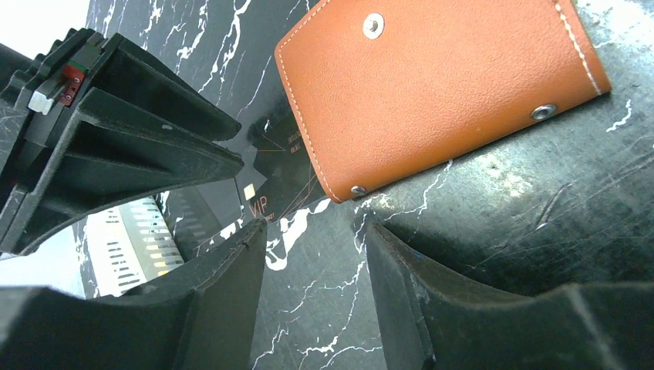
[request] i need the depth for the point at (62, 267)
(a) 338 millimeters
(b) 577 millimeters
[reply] b
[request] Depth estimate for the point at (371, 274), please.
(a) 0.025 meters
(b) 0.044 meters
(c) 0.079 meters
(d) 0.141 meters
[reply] d
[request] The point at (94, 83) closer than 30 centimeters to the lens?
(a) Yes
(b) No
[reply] a
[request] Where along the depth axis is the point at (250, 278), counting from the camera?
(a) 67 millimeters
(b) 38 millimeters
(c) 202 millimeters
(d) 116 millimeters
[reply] d
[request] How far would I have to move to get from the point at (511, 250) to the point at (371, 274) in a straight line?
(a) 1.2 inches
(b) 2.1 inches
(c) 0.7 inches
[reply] b
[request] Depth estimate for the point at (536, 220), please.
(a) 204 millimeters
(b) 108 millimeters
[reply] b
